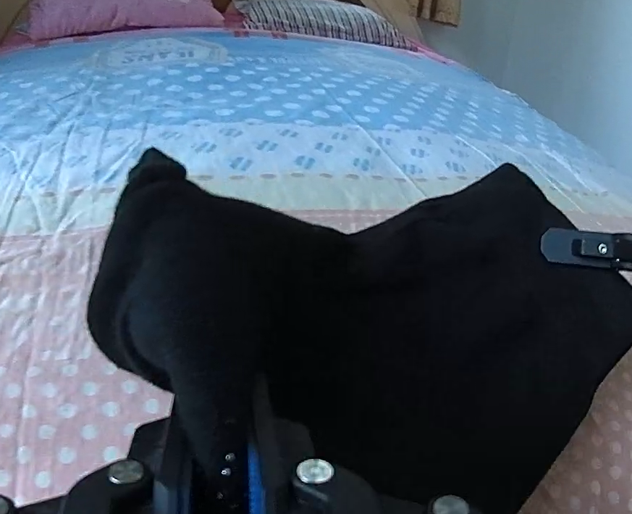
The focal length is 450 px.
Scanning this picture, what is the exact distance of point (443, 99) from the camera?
909mm

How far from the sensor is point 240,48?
1.02 m

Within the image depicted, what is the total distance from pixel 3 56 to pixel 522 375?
4.431 feet

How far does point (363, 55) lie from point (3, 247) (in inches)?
44.29

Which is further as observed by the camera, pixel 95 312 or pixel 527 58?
pixel 527 58

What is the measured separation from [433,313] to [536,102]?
2.34m

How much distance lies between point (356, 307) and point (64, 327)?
20.2 cm

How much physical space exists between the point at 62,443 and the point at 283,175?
0.34 meters

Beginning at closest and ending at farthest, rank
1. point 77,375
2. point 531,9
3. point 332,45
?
point 77,375, point 332,45, point 531,9

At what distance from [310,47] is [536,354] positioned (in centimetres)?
118.0

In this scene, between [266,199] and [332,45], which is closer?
[266,199]

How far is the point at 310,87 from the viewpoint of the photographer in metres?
0.80

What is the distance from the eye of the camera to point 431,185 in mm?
521

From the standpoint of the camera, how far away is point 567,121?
6.134ft

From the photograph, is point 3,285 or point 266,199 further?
point 266,199

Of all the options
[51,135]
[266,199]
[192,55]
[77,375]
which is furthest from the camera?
[192,55]

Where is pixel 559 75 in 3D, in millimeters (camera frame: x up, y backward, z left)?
(892, -1849, -1272)

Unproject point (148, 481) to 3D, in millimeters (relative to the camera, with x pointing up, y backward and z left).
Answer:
(-41, -69, 29)

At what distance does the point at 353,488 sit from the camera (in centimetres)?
7.2

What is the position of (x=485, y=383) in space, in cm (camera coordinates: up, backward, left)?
(-4.8, -16.0, -6.8)

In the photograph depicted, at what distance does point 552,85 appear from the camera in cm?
191.7

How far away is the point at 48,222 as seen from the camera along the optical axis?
33.9 cm

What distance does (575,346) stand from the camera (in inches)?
7.21
